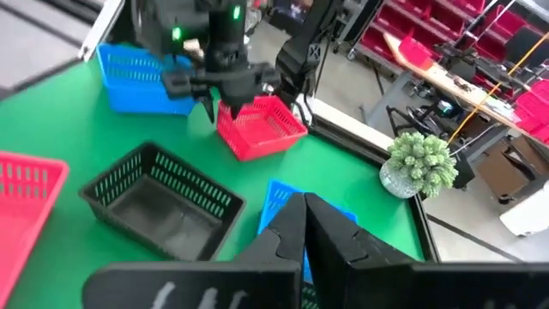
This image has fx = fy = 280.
To get my fingers lined up with the black basket at (151,196), which way and how far do I move sideways? Report lengths in cm. Something like 17.3 centimetres left.
From the fingertips, how far forward (along the gripper axis) is the black basket at (151,196)? Report lengths in cm. Roughly 22.4 centimetres ahead of the tips.
